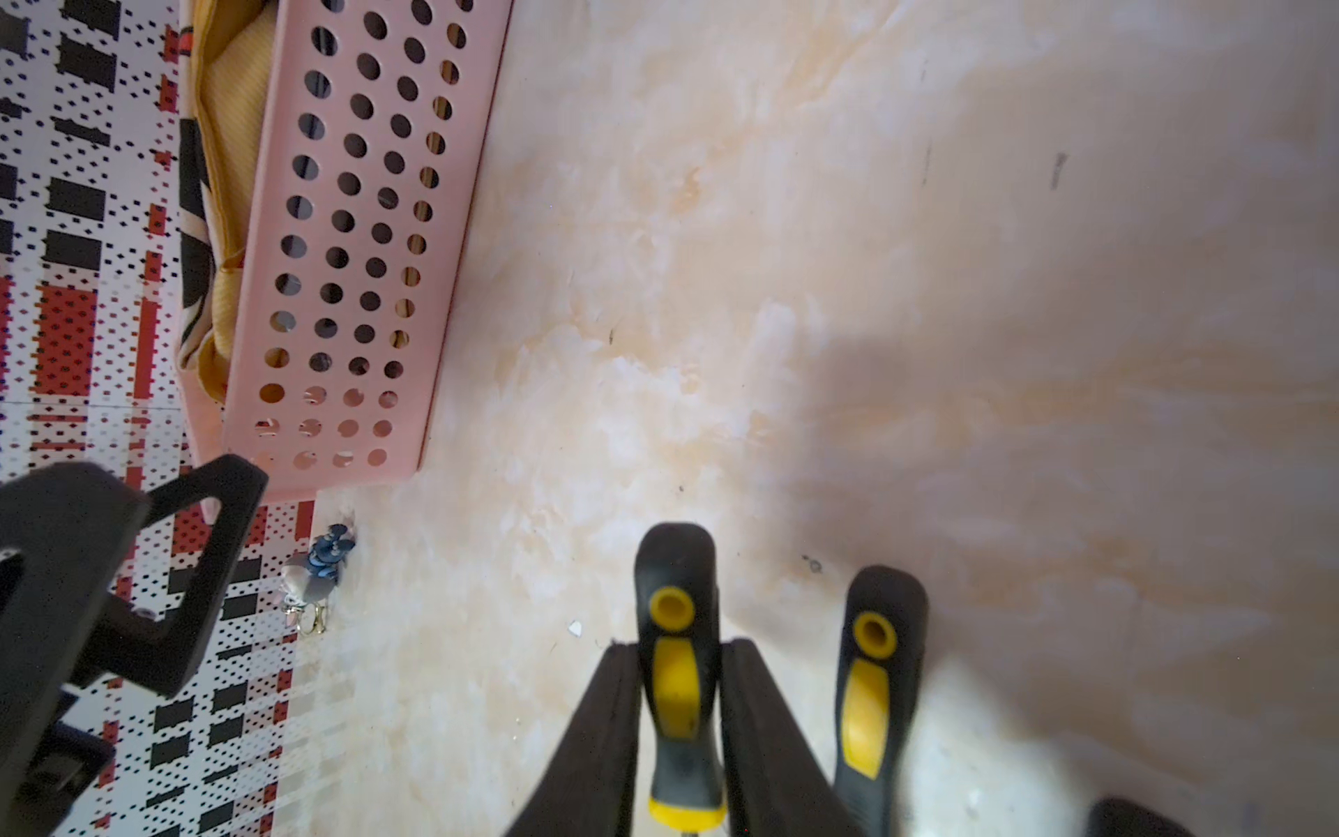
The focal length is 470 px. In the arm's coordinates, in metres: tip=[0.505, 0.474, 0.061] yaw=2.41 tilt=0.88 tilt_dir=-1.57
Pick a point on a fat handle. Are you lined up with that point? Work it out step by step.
Fat handle: at (674, 601)
Where the gripper would land, going straight down: (768, 635)
Offset right in the image ≈ 0.011 m (measured in the arm's xy plane; from this camera angle, the point appears left of the landing spot)
Offset up in the image ≈ 0.018 m
Image right, in the arm's axes = (cos(yaw), sin(yaw)) = (cos(2.41), sin(2.41)) = (-0.744, 0.668)
Image up, in the arm's axes = (-sin(yaw), cos(yaw)) = (-0.668, -0.744)
Move = offset right × image right + offset up × image up = 0.011 × (-0.744, 0.668) + 0.018 × (-0.668, -0.744) = (-0.020, -0.006) m
New position = tip + move = (0.505, 0.474) + (-0.020, -0.006) = (0.485, 0.468) m
Distance to move = √((-0.020)² + (-0.006)²) = 0.021 m
Lined up (within 0.02 m)? 0.021 ≥ 0.02, so no
